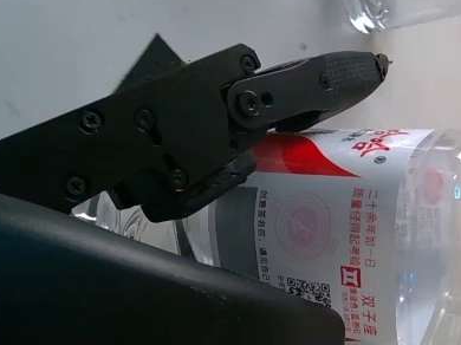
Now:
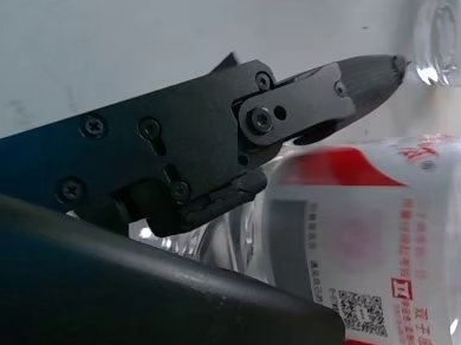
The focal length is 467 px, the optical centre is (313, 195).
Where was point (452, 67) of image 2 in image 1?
[384, 12]
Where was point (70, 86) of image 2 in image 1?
[3, 93]
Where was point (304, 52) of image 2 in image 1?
[232, 22]
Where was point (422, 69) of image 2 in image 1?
[356, 19]
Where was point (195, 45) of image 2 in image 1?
[120, 32]
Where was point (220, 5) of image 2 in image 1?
out of view
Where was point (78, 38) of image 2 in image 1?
out of view
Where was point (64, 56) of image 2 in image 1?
out of view
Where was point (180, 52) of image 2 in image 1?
[107, 42]
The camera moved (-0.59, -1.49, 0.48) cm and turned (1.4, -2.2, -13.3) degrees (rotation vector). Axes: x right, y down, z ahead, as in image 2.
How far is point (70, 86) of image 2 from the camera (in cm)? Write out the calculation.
Same point in image 1: (3, 93)
Lens distortion: small
Corrected for the turn = (3, 93) rotated by (-1.4, 2.2, 13.3) degrees = (59, 43)
Disparity in y = 43 - 86 = -43 px
Pixels from centre = 43 - 195 = -152 px
Depth = (focal length · move down - pixels from centre · move ahead) / disparity = (467 · (-1.49) - (-152) · 0.48) / (-43) = (-695.83 - (-72.96)) / (-43) = -622.87 / (-43) = 14.5 cm
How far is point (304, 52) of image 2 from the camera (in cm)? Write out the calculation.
Same point in image 1: (232, 22)
Lens distortion: small
Corrected for the turn = (232, 22) rotated by (-1.4, 2.2, 13.3) degrees = (291, 24)
Disparity in y = 24 - 52 = -28 px
Pixels from centre = 24 - 195 = -171 px
Depth = (focal length · move down - pixels from centre · move ahead) / disparity = (467 · (-1.49) - (-171) · 0.48) / (-28) = (-695.83 - (-82.08)) / (-28) = -613.75 / (-28) = 21.9 cm
